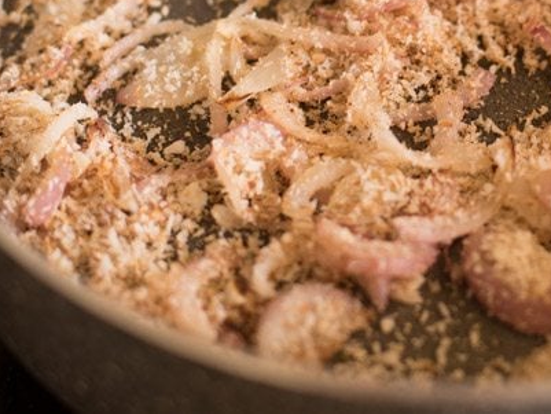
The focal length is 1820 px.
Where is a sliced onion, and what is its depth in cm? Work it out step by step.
Position in the image: (309, 36)
Opposite edges: (232, 22), (381, 46)
Size in the image = sqrt((381 - 232)**2 + (46 - 22)**2) = 151 px
Physical size ~ 3.7 cm
Depth = focal length * physical size / size in the image = 1820 * 3.7 / 151 = 44.6 cm
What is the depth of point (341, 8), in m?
0.46
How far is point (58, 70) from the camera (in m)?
0.45
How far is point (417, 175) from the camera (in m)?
0.42
